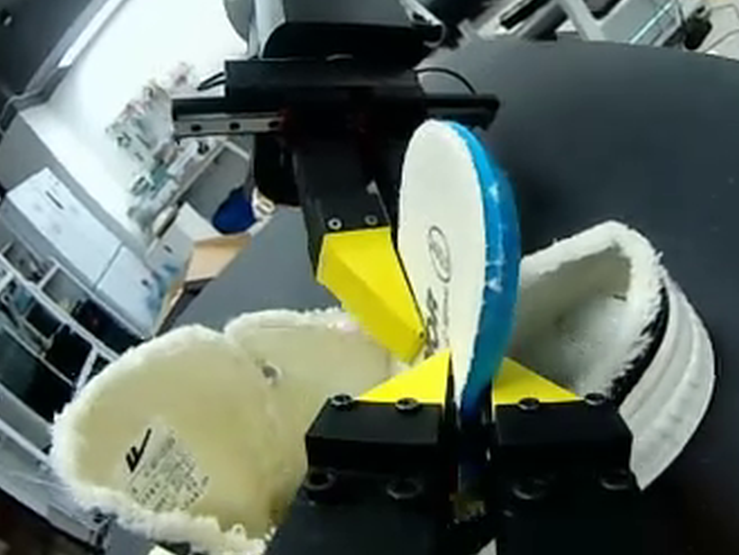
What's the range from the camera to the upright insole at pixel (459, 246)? I'd say 9.7 centimeters.
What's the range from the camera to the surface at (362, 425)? I'd say 8.5 centimeters.
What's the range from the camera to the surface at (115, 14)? I'd say 376.0 centimeters.
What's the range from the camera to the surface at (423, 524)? I'd say 6.9 centimeters.
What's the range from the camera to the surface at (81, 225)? I'd say 374.8 centimeters.
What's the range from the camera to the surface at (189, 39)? I'd say 406.3 centimeters.
